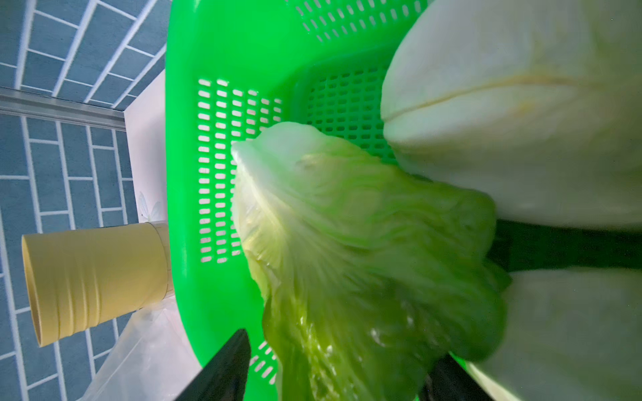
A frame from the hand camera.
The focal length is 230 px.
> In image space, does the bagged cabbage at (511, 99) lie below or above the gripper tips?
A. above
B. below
A
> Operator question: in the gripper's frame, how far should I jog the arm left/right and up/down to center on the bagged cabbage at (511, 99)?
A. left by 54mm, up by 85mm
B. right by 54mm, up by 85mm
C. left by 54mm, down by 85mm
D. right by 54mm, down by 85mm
B
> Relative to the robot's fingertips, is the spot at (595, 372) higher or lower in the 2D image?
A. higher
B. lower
B
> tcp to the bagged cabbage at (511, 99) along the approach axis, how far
10mm.
